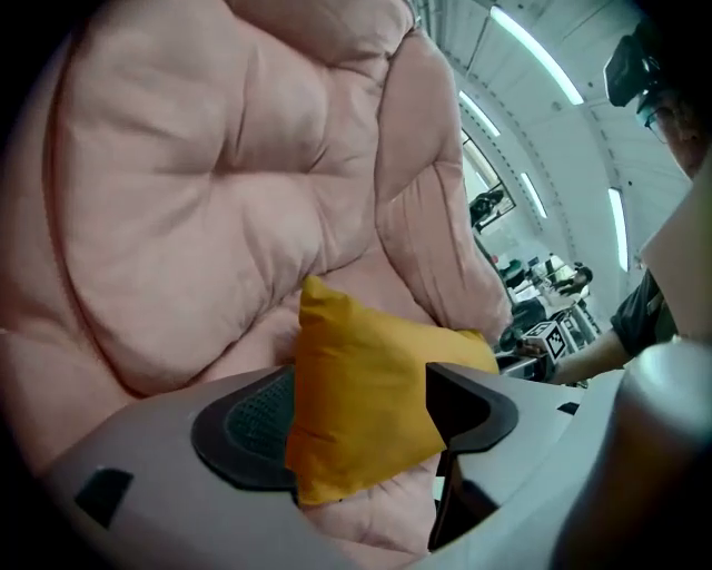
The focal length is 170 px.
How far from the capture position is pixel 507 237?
3.727 metres

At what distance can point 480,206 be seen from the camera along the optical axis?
2.071 metres

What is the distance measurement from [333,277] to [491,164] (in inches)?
217.27

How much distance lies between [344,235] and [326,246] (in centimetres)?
3.3

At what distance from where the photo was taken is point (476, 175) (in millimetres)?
3503

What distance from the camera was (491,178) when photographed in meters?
3.362

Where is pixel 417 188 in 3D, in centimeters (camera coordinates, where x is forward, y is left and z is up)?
(26.6, -10.9, 16.8)

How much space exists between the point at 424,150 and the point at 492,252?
5.423 meters

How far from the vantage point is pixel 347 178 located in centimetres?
19.3

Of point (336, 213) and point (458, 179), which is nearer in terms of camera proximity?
point (336, 213)

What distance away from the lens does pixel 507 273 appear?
12.902 feet

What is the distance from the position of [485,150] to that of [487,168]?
0.480 m

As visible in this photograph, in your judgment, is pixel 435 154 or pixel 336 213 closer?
pixel 336 213

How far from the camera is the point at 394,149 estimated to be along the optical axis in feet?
0.711

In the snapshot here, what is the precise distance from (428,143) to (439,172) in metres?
0.056

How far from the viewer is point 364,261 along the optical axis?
28.6 cm

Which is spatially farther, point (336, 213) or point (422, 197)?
point (422, 197)

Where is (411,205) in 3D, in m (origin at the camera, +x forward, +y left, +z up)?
(0.275, -0.097, 0.138)

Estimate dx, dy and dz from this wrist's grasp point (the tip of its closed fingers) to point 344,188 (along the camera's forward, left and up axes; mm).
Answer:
(86, 23, 173)

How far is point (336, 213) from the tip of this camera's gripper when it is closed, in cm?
17.1

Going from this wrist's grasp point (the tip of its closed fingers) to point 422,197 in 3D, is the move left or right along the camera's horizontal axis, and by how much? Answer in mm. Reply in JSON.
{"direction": "right", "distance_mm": 109}

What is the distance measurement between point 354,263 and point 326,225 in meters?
0.091

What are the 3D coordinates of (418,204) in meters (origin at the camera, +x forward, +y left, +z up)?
(0.273, -0.111, 0.141)

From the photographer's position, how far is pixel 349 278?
25.8 cm
